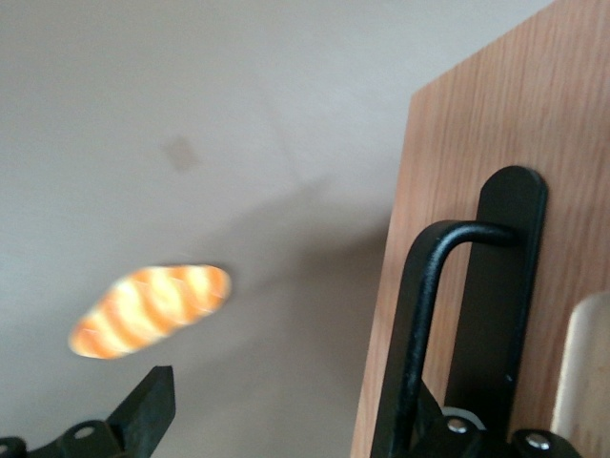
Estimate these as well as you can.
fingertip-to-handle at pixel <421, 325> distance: 72mm
